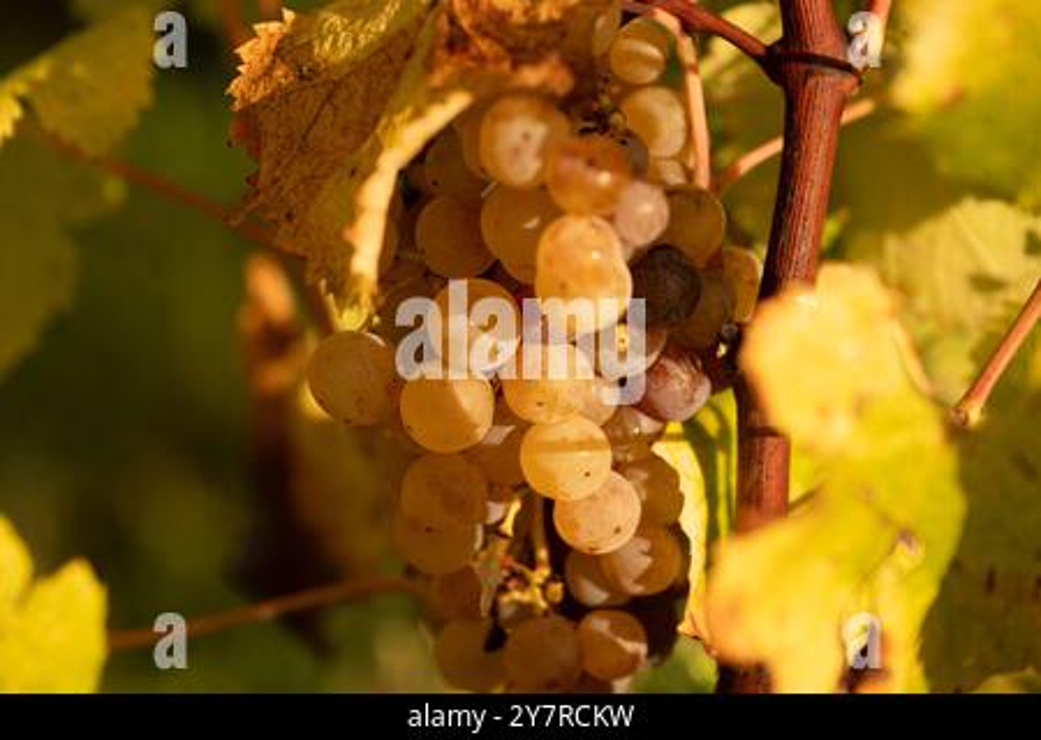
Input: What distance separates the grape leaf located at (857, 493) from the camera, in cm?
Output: Around 34.1 cm.
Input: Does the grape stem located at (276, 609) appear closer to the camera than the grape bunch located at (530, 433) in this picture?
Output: no
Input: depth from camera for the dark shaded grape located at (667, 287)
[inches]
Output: I'd say 13.8 in.
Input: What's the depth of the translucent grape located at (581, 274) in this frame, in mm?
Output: Around 334 mm.
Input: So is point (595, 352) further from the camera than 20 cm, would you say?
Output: yes
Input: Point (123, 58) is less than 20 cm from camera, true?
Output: no
